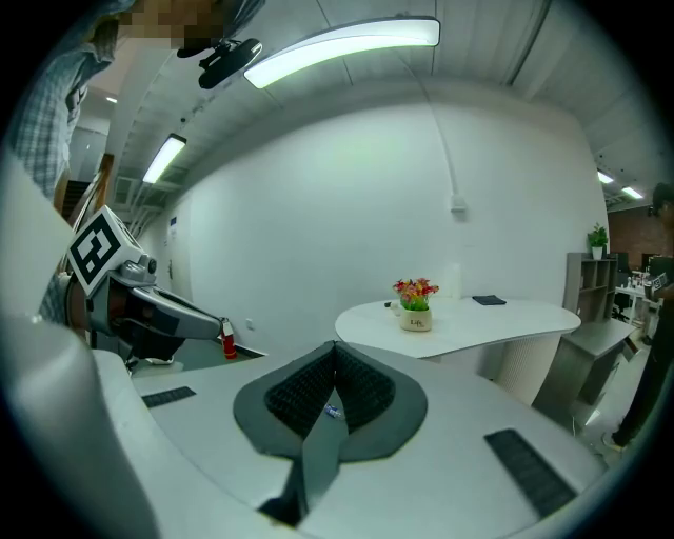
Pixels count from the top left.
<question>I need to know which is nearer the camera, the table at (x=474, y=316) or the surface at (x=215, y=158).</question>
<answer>the table at (x=474, y=316)</answer>
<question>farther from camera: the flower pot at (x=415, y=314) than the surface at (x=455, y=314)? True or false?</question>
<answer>false</answer>
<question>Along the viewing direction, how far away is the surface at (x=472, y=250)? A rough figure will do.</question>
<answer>31in</answer>
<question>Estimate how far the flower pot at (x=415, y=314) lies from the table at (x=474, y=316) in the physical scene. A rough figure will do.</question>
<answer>13in</answer>
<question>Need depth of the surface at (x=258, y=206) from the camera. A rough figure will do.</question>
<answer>51in</answer>
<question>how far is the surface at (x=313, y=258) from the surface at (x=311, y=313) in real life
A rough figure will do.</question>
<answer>16in</answer>
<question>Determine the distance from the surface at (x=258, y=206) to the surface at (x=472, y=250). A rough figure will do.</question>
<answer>65in</answer>
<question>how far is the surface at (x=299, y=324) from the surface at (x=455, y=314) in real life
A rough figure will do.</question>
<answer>42in</answer>
